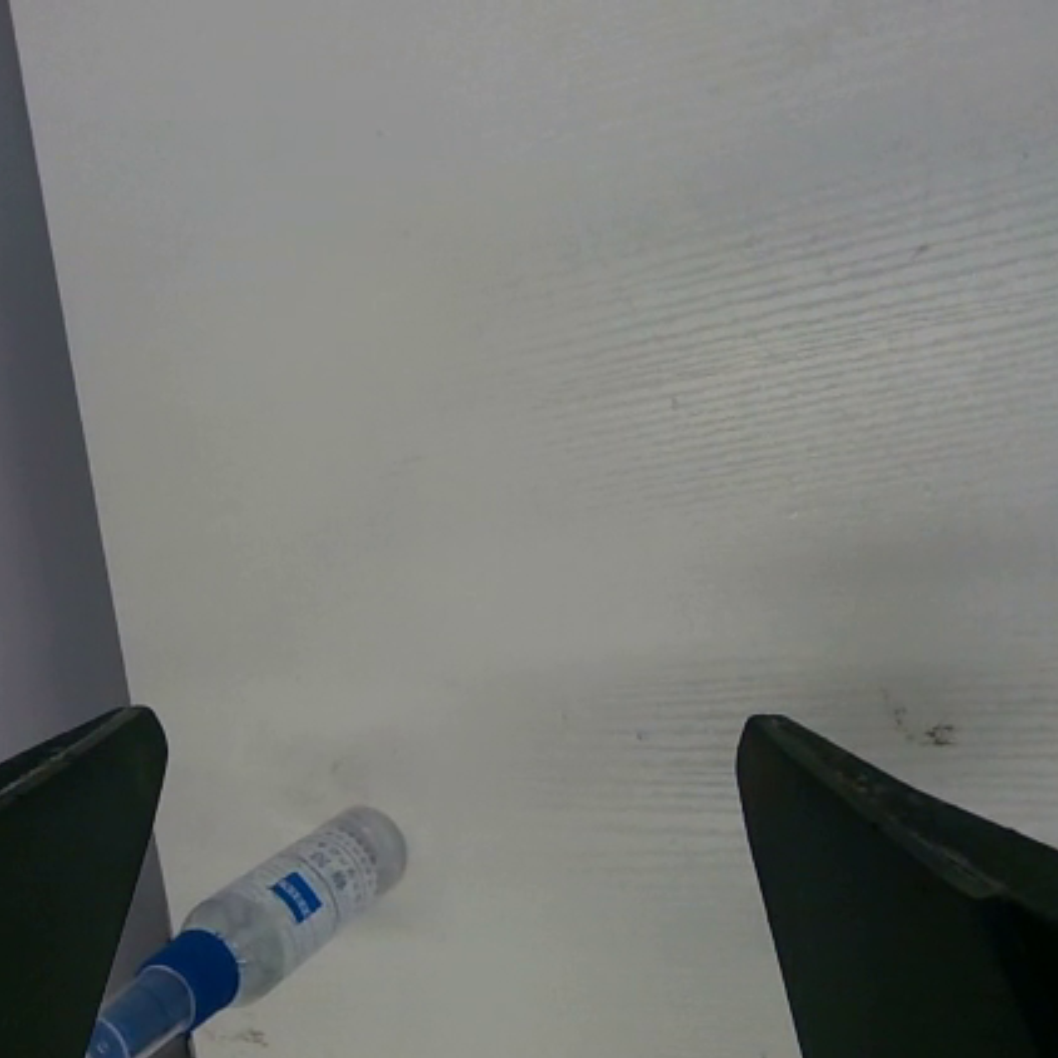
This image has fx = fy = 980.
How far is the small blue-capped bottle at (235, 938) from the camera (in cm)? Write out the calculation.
Actual span ≈ 3.1 cm
Endpoints: (208, 897), (269, 989)
Span in the image = √((269 − 208)² + (989 − 897)²) = 110 px
Depth = focal length × actual span ÷ span in the image = 980 × 3.1 ÷ 110 = 27.6 cm
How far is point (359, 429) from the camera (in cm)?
32.5
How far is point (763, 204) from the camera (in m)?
0.267
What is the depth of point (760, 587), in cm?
28.2
